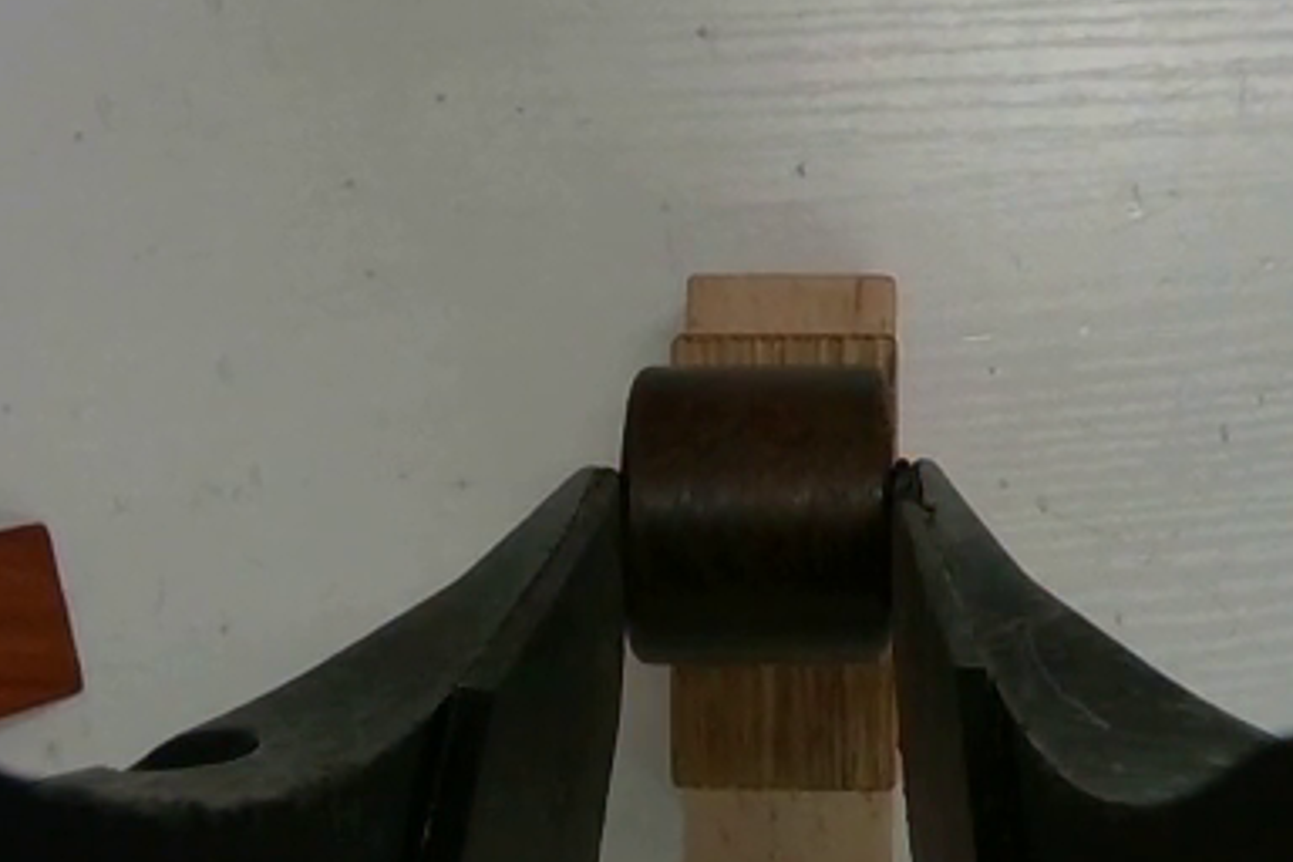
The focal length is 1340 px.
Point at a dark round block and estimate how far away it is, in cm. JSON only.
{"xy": [752, 466], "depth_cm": 14.8}
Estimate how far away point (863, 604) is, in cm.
14.8
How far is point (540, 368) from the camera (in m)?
0.219
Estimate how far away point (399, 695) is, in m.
0.085
